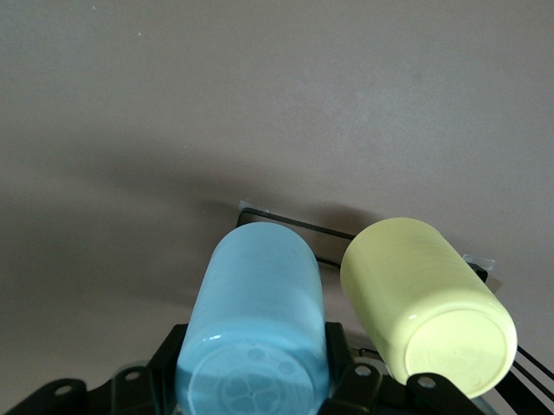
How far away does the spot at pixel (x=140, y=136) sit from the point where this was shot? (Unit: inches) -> 11.1 inches
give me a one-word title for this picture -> cups
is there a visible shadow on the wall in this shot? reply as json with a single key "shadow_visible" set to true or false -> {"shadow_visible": true}
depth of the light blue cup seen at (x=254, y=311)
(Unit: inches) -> 5.3 inches
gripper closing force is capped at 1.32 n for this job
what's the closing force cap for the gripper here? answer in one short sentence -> the closing force is capped at 1.32 n.
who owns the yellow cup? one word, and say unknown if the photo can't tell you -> unknown
